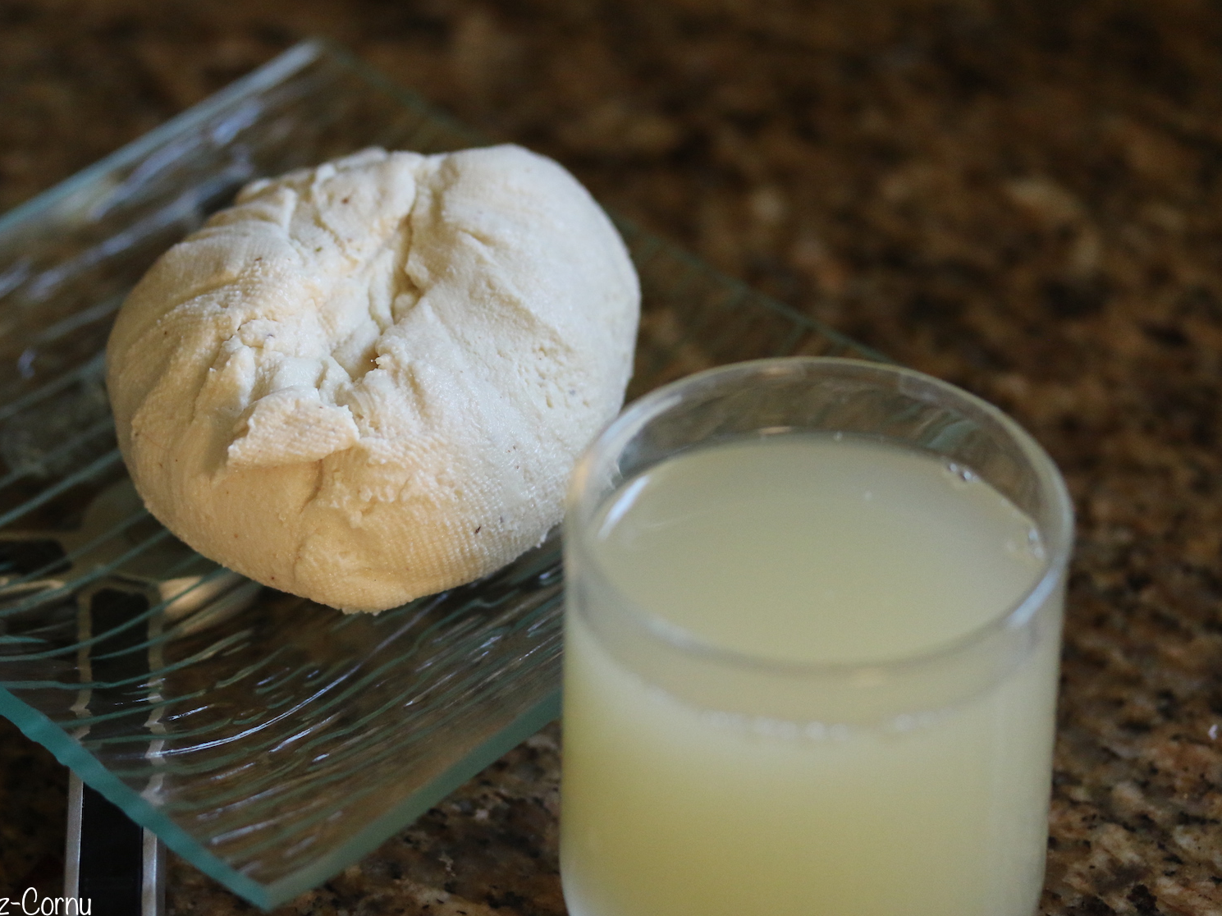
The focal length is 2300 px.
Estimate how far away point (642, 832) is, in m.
0.342
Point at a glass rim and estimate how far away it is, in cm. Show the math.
Pixel: (773, 666)
Edge pixels: (569, 493), (1069, 542)
Size in pixels = √((1069 − 569)² + (542 − 493)²) = 502 px
Real size ≈ 7.3 cm
Distance = focal length × real size ÷ size in pixels = 2300 × 7.3 ÷ 502 = 33.4 cm
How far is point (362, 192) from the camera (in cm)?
44.3
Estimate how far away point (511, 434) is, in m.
0.412
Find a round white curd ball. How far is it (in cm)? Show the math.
Pixel: (374, 373)
Edge pixels: (135, 478), (631, 262)
Size in pixels = √((631 − 135)² + (478 − 262)²) = 541 px
Real size ≈ 9.9 cm
Distance = focal length × real size ÷ size in pixels = 2300 × 9.9 ÷ 541 = 42.1 cm
